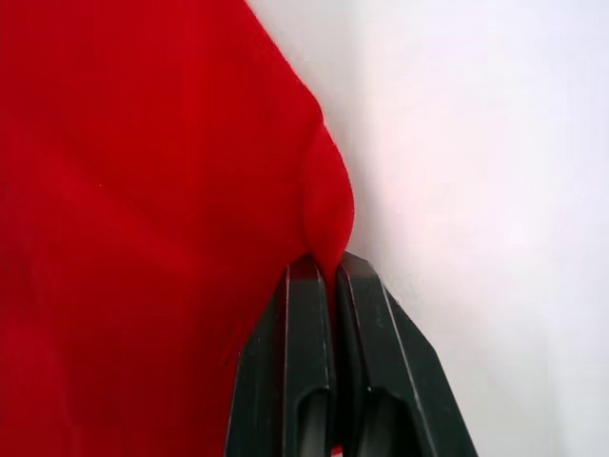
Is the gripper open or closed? The gripper is closed, or nearly so.
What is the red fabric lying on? A white surface
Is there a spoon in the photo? No, there is no spoon in view.
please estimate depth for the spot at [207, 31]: Roughly 10 cm
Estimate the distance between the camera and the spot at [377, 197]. Roughly 10 cm
